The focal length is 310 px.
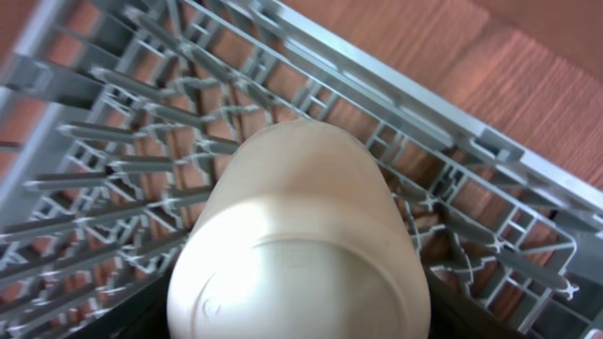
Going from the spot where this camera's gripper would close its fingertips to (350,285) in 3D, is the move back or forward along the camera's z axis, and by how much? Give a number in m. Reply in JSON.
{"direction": "back", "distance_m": 0.033}

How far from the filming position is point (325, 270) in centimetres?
6.1

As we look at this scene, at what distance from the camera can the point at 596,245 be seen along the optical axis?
0.246 m

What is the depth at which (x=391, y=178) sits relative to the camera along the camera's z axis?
297mm

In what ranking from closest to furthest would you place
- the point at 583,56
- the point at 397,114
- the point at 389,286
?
the point at 389,286 → the point at 397,114 → the point at 583,56

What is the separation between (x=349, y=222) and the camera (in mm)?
61

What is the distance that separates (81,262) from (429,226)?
1.018ft

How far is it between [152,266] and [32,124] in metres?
0.170

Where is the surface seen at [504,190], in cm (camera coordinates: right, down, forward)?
(19.1, 2.1, 28.2)

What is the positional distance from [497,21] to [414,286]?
0.330 metres

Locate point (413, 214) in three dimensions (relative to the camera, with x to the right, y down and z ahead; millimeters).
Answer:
(110, 44, 294)

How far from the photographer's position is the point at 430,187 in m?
0.286

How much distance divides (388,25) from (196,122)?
21.5 cm

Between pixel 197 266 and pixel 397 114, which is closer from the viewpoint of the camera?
pixel 197 266

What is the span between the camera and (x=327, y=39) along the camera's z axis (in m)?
0.208

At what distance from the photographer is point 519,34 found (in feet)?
0.954

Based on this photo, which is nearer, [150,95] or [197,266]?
[197,266]

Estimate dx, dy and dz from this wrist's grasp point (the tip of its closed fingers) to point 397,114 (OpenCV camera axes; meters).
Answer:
(0.079, -0.078, 0.152)

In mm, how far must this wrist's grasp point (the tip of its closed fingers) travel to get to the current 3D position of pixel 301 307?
33

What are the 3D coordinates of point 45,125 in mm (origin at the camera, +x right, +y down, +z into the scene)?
(-233, -39, 278)

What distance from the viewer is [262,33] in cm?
27.8

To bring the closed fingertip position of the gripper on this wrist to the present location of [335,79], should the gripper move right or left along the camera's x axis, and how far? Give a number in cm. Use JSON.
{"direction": "right", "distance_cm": 3.1}

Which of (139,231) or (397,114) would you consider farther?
(139,231)

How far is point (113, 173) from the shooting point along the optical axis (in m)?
0.318

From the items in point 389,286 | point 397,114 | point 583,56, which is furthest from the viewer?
point 583,56

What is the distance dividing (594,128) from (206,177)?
372 mm

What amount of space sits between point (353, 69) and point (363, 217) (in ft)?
0.616
